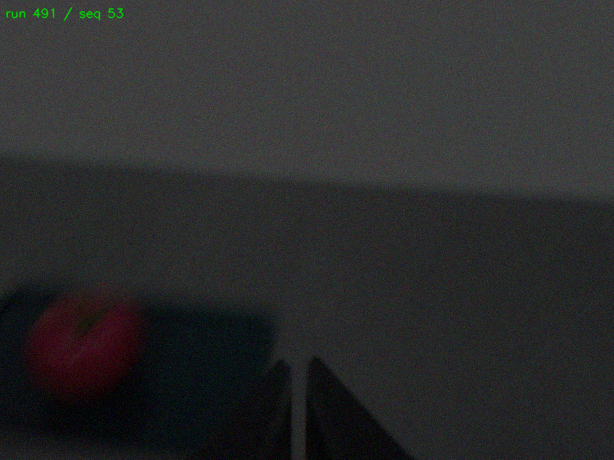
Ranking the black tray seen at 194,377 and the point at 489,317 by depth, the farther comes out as the point at 489,317.
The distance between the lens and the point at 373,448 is nine centimetres.
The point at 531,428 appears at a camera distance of forty-nine centimetres.
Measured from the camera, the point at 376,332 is fifty-eight centimetres away.
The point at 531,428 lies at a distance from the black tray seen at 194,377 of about twenty-seven centimetres.
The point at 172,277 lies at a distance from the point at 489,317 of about thirty-two centimetres.
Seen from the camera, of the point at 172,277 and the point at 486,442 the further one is the point at 172,277.
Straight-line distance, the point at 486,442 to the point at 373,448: forty-three centimetres.
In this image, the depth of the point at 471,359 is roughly fifty-five centimetres.
